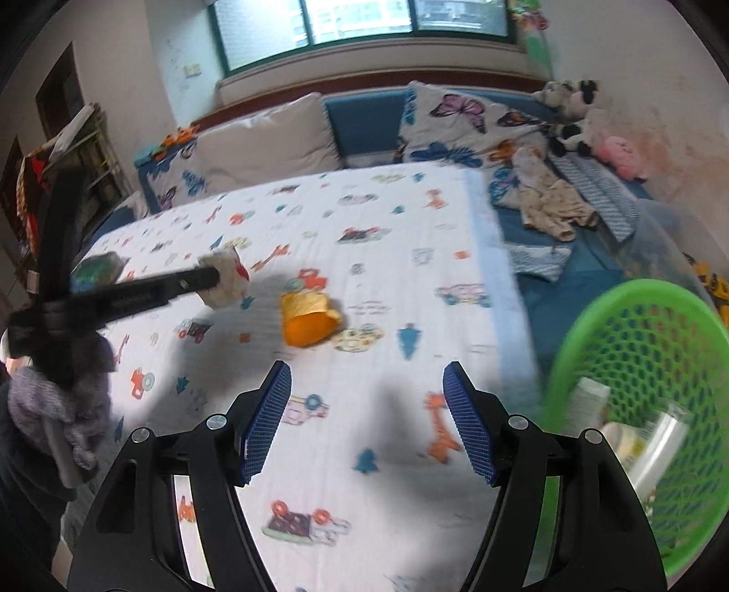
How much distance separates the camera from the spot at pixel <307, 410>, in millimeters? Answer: 187 mm
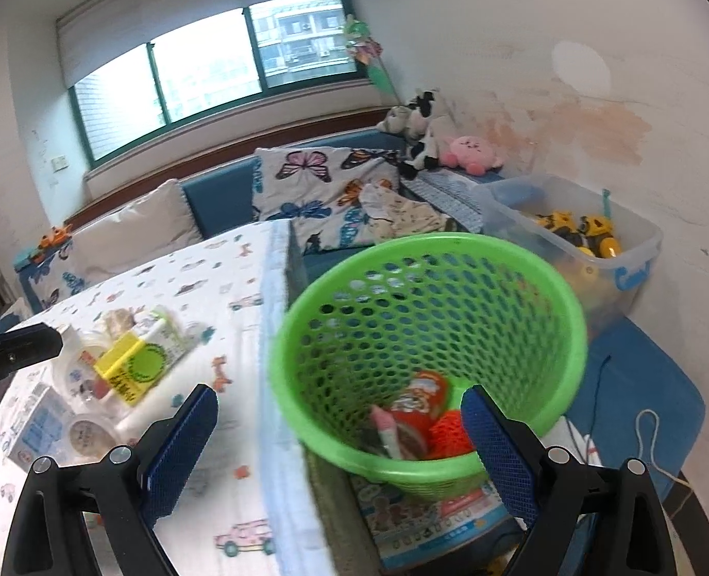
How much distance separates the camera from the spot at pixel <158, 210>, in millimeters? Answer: 1068 mm
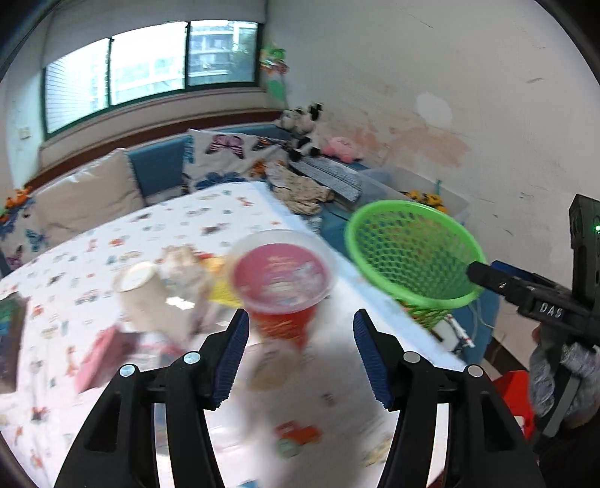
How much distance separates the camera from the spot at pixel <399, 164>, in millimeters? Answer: 1002 mm
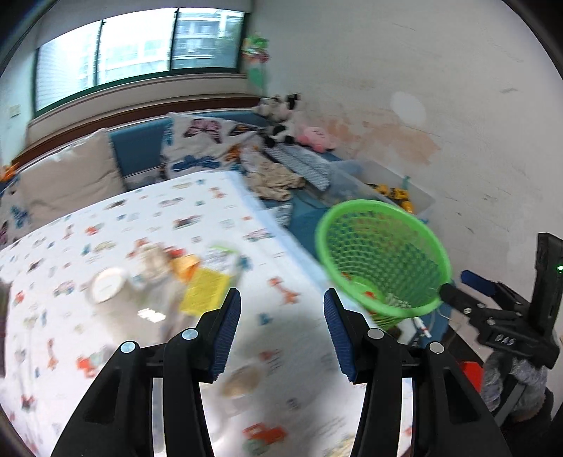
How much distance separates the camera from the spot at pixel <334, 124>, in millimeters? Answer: 1096 mm
